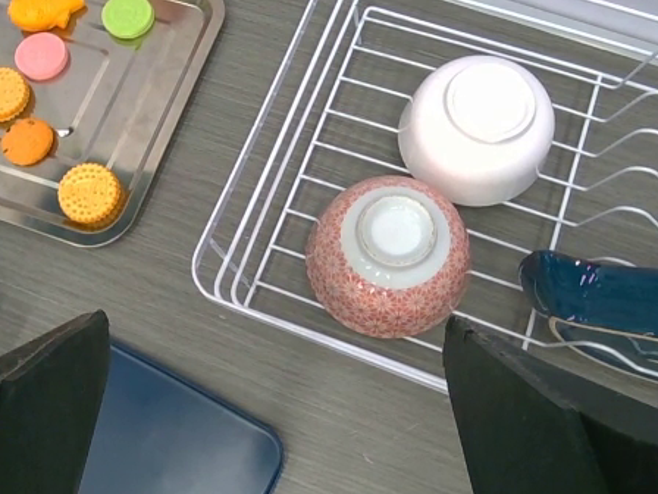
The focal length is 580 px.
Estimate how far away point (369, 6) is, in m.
0.486
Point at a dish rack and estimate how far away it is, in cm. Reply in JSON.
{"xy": [642, 63], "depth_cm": 42.8}
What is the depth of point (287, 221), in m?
0.437
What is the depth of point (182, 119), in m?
0.474
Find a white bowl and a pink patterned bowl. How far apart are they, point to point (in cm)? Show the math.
White bowl: at (476, 125), depth ≈ 38.0 cm
Pink patterned bowl: at (388, 258), depth ≈ 35.6 cm
Offset in the image plane ≈ 10.8 cm
Depth offset = 38.0 - 35.6 = 2.4 cm
Distance = sqrt(offset in the image plane^2 + depth offset^2) = sqrt(10.8^2 + 2.4^2) = 11.1 cm
